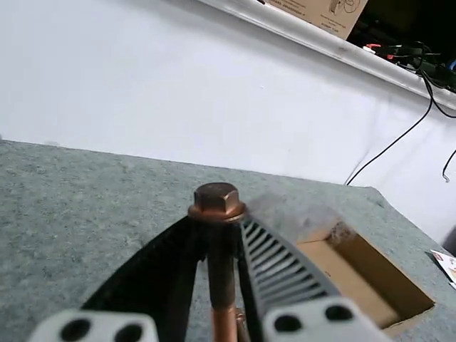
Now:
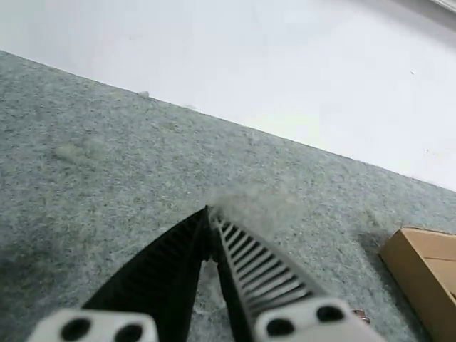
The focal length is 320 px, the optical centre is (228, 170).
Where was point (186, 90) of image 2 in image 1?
[45, 127]
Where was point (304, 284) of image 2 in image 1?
on the gripper
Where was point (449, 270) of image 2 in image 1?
[315, 250]
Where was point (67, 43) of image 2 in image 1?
out of view
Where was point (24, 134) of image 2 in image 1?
out of view
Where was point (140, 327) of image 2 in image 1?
on the gripper
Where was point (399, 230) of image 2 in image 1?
hidden
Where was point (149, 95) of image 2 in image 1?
[3, 138]
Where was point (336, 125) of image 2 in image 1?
[207, 140]
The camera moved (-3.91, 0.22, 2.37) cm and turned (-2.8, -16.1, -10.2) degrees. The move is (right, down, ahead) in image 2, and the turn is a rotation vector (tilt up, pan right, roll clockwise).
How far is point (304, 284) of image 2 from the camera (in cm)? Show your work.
Match in image 1: it moves with the camera, so can't triangulate
Depth by eye ≈ 8.9 cm
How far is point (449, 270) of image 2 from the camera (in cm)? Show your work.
Match in image 1: (315, 250)
Lens distortion: small
Without the rotation = (315, 250) rotated by (2.8, 16.1, 10.2) degrees = (403, 266)
Shift in x = 403 − 449 = -46 px
Pixels from centre = 403 − 228 = 175 px
Depth = (focal length × move right − pixels from centre × move ahead) / shift = (320 × (-3.91) − 175 × 2.37) / (-46) = (-1251.2 − 414.75) / (-46) = -1665.95 / (-46) = 36.2 cm
